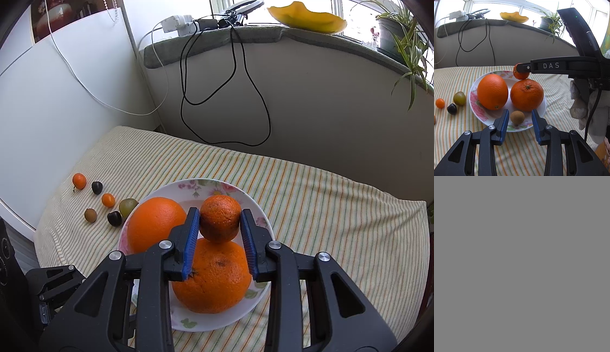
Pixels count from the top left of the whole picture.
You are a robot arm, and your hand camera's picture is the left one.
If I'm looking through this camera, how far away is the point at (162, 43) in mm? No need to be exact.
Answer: 351 millimetres
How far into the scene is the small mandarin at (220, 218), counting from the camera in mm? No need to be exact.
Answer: 113 millimetres
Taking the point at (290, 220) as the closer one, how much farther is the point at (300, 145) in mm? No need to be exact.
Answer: 227 millimetres
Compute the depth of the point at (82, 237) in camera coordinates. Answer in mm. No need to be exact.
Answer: 202 millimetres
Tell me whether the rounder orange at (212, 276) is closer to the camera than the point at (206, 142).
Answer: Yep
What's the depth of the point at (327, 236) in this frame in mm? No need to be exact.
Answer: 158 millimetres
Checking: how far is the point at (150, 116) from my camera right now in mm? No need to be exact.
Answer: 574 millimetres
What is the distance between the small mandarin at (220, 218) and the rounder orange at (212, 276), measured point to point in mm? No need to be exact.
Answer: 44 millimetres
